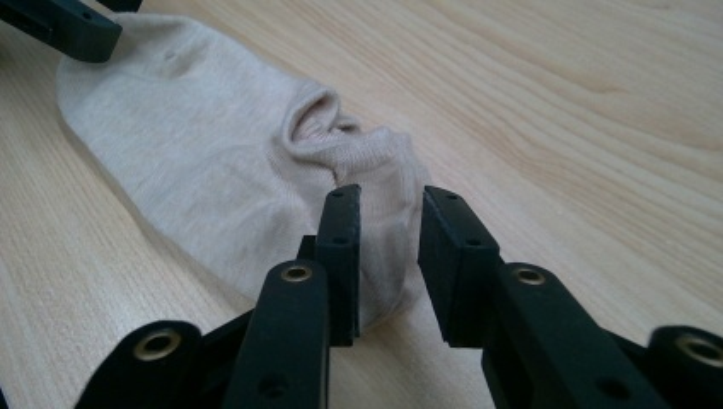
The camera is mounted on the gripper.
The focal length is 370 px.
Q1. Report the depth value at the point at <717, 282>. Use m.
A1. 0.131 m

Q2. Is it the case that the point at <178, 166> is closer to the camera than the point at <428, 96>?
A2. Yes

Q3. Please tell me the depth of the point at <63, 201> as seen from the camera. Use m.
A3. 0.143 m

